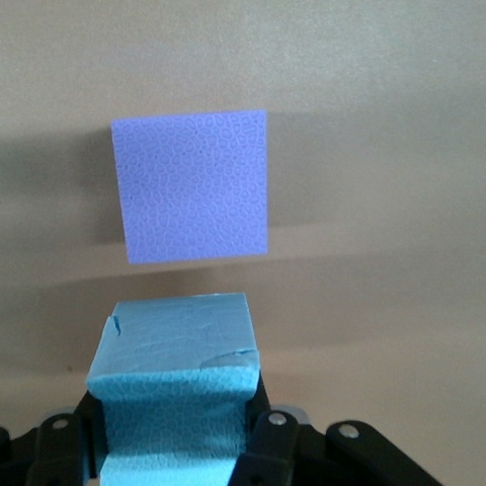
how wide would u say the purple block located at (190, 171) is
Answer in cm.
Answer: Looks like 5.8 cm.
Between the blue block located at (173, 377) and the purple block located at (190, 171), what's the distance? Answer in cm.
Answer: About 7.7 cm apart.
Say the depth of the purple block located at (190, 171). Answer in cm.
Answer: I'd estimate 15.4 cm.
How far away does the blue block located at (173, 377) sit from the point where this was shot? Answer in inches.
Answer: 5.1 in or so.
